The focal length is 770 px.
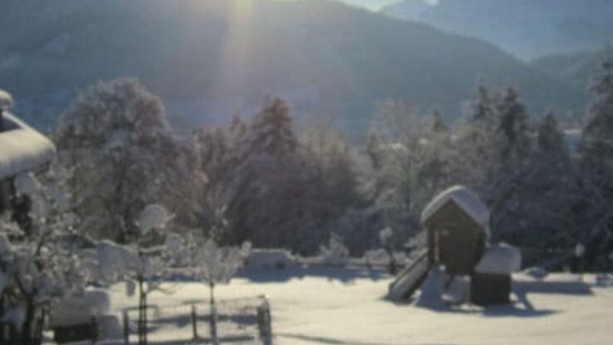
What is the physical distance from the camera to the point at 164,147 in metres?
42.5

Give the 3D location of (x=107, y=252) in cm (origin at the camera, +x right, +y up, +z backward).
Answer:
(-489, -197, -1953)

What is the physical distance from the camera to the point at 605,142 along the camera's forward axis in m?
45.3

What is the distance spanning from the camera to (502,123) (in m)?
49.0

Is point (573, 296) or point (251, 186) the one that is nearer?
point (573, 296)

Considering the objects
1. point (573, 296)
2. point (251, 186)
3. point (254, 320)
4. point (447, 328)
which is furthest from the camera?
point (251, 186)

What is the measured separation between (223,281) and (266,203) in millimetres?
30089

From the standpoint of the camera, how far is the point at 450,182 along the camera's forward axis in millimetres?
50430

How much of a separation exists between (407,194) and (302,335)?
34.1m

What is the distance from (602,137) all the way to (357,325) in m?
31.8

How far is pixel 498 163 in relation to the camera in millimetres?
46965

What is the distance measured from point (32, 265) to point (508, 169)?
33.6m

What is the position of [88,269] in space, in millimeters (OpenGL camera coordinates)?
(-5726, -2566, -20878)

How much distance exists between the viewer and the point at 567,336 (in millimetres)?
14482

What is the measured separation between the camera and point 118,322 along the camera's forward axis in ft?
67.9

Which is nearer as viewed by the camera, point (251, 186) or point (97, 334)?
point (97, 334)

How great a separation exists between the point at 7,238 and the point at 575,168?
1400 inches

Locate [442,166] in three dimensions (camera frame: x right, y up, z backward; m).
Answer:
(9.27, 0.42, -52.03)

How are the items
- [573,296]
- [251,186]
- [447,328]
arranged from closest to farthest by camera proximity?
1. [447,328]
2. [573,296]
3. [251,186]

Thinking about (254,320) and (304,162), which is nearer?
(254,320)

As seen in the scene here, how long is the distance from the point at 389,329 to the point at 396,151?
34823 mm

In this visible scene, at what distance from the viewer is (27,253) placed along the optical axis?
18879 millimetres

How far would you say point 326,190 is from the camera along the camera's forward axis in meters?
54.0
